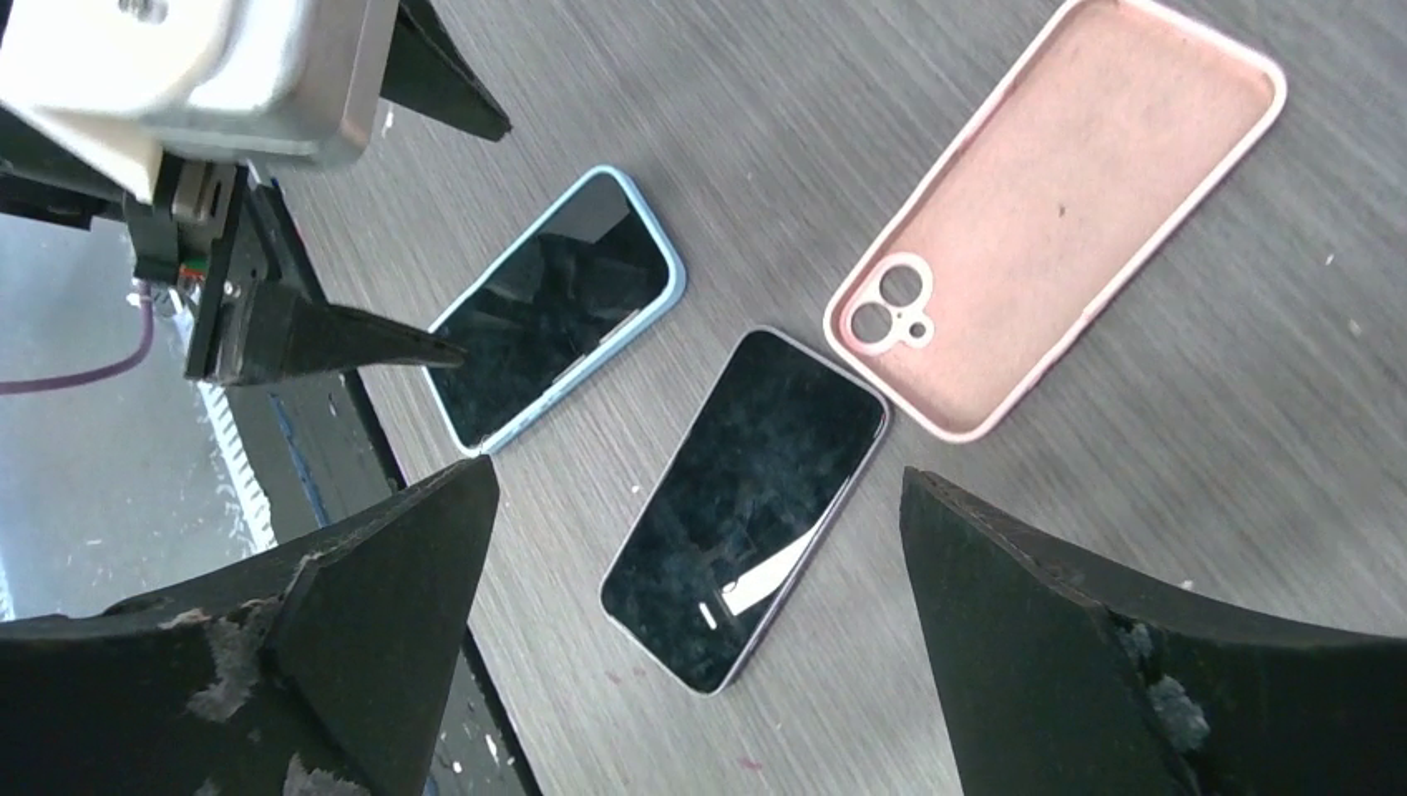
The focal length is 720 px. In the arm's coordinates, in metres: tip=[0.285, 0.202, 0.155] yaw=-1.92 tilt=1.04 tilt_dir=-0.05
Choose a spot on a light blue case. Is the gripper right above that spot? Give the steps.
Light blue case: at (657, 307)
Where the gripper would land: (864, 471)
Gap right in the picture ≈ -0.089 m
Gap up in the picture ≈ 0.071 m
Picture right, in the arm's axes = (cos(yaw), sin(yaw)) = (cos(-1.92), sin(-1.92)) = (-0.342, -0.940)
Picture up, in the arm's axes = (-sin(yaw), cos(yaw)) = (0.940, -0.342)
Move = gap right × picture right + gap up × picture up = -0.089 × (-0.342, -0.940) + 0.071 × (0.940, -0.342) = (0.097, 0.059) m
Goal = tip + move = (0.285, 0.202) + (0.097, 0.059) = (0.382, 0.261) m
Distance to move = √(0.097² + 0.059²) = 0.114 m
Lined up (within 0.02 m)? 0.114 ≥ 0.02, so no
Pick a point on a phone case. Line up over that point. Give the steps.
Phone case: at (1130, 106)
Where the gripper would land: (864, 471)
Gap right in the picture ≈ 0.094 m
Gap up in the picture ≈ 0.122 m
Picture right, in the arm's axes = (cos(yaw), sin(yaw)) = (cos(-1.92), sin(-1.92)) = (-0.342, -0.940)
Picture up, in the arm's axes = (-sin(yaw), cos(yaw)) = (0.940, -0.342)
Move = gap right × picture right + gap up × picture up = 0.094 × (-0.342, -0.940) + 0.122 × (0.940, -0.342) = (0.083, -0.130) m
Goal = tip + move = (0.285, 0.202) + (0.083, -0.130) = (0.368, 0.072) m
Distance to move = √(0.083² + (-0.130)²) = 0.154 m
Lined up to begin with (within 0.02 m)? 0.154 ≥ 0.02, so no
